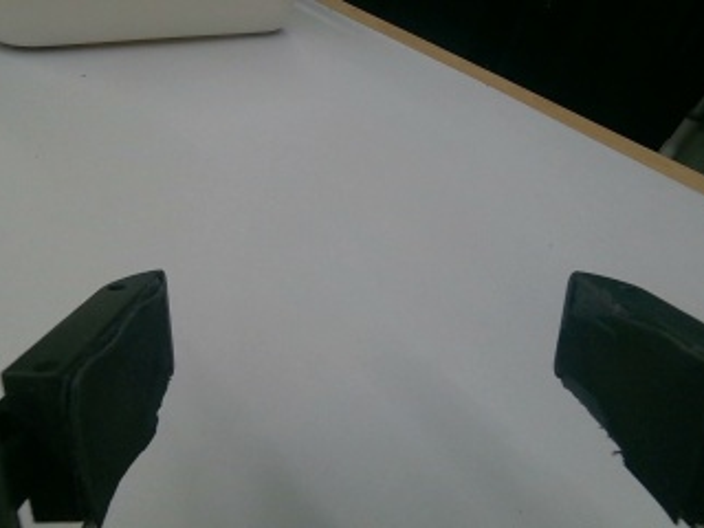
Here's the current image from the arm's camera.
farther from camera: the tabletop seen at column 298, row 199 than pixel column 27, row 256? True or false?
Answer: true
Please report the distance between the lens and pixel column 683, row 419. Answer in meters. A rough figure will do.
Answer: Close to 0.07 meters.
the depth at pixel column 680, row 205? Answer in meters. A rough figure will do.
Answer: It's 0.33 meters away.
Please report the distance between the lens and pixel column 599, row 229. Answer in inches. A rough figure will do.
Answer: Somewhere near 11 inches.
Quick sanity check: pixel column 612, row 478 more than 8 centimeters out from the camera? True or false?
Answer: true
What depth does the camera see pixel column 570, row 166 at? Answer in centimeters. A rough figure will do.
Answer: Estimated at 34 centimeters.
